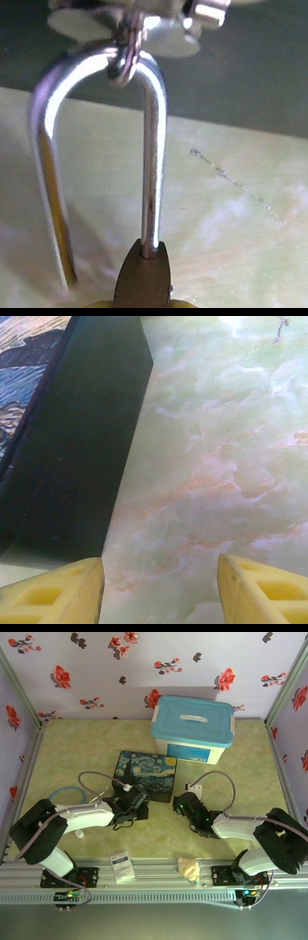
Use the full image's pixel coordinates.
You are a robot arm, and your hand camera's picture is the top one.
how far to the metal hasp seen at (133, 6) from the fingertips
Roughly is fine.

Around 3 in.

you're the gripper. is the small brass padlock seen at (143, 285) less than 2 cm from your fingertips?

Yep.

